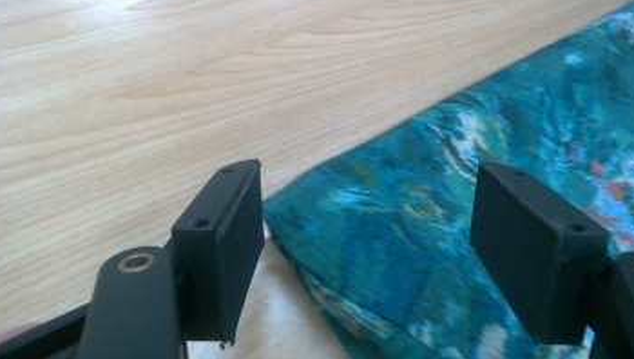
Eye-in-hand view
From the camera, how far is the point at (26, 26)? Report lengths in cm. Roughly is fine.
It's roughly 18 cm from the lens.

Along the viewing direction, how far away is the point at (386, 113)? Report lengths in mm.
176 mm or so.

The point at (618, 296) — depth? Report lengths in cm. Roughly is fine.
Looks like 6 cm.

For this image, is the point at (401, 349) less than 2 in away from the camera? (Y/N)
N

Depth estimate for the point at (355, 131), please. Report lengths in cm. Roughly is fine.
The depth is 17 cm.

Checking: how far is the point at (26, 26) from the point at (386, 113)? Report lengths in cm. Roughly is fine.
17 cm or so.

